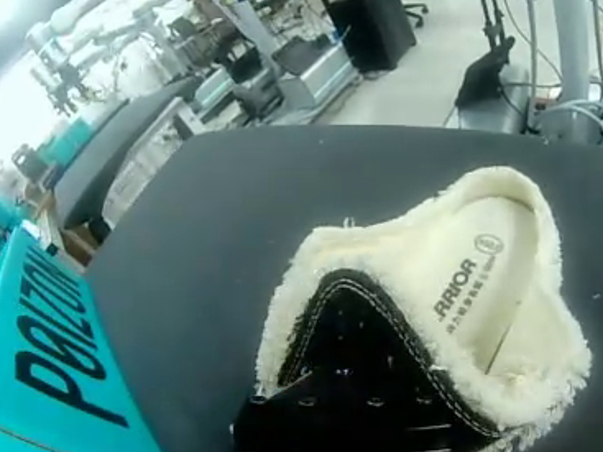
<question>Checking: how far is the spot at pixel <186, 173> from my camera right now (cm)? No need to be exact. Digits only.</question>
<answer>53</answer>
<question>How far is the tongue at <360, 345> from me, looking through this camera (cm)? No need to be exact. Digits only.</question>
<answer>11</answer>
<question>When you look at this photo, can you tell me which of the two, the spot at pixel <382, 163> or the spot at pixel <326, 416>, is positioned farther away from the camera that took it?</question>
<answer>spot at pixel <382, 163></answer>
